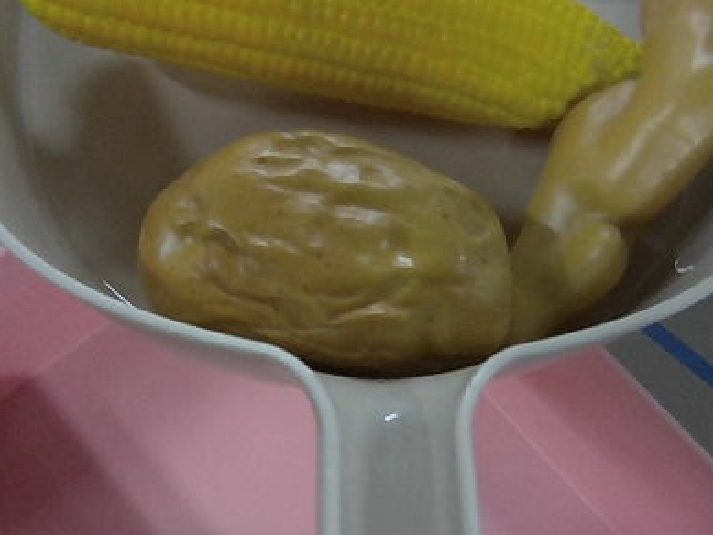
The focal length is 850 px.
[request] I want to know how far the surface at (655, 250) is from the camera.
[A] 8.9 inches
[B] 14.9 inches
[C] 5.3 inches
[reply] [A]
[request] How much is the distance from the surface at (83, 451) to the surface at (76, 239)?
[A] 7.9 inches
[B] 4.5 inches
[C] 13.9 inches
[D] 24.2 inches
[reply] [A]
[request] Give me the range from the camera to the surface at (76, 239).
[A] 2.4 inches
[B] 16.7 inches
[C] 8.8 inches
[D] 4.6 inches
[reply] [C]
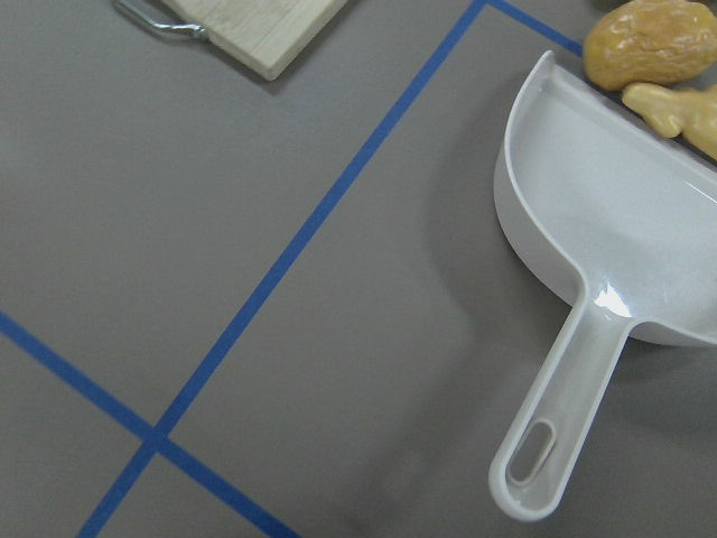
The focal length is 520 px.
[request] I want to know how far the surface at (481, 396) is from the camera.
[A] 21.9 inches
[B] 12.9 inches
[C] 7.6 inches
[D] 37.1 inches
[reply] [B]
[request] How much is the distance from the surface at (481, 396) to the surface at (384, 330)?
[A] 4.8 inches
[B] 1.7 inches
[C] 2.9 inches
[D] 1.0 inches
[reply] [C]
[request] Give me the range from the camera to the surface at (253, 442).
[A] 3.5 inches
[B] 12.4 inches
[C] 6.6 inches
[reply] [B]
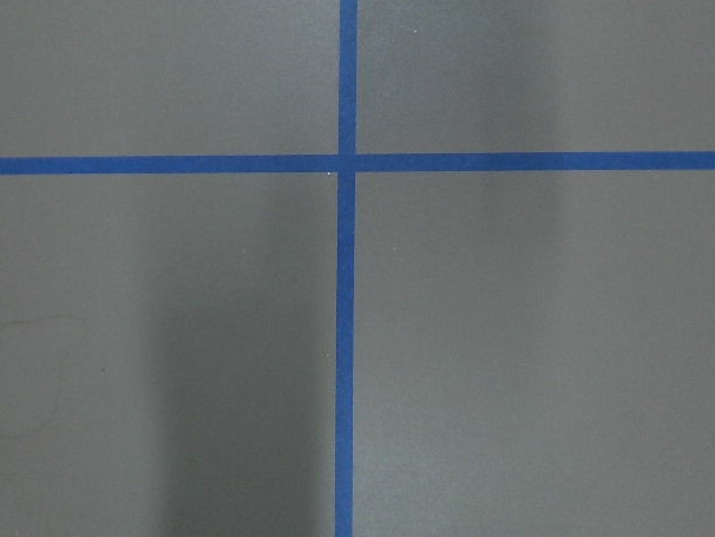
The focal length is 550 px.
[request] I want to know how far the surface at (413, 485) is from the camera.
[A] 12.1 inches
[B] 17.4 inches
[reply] [A]
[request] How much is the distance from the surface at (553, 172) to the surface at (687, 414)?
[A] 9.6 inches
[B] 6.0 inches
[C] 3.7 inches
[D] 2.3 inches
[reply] [B]
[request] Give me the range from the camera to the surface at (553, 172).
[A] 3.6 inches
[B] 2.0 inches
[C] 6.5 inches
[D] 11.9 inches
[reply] [D]
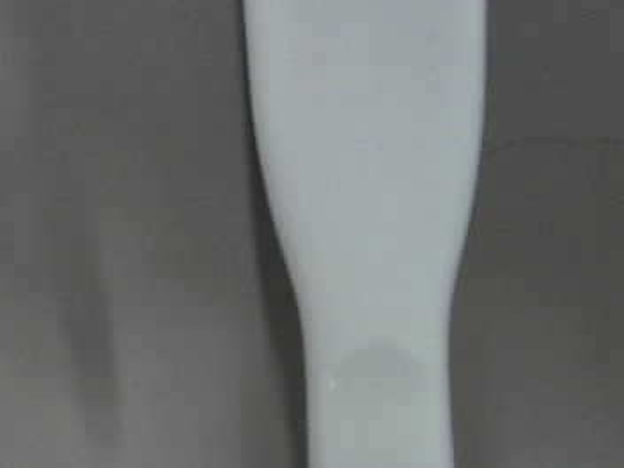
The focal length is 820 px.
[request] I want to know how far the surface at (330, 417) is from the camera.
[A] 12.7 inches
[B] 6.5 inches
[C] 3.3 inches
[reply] [B]
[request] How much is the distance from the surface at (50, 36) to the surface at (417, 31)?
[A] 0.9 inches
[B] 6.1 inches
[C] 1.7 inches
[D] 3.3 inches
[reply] [D]
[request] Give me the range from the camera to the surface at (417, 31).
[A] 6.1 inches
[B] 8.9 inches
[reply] [A]
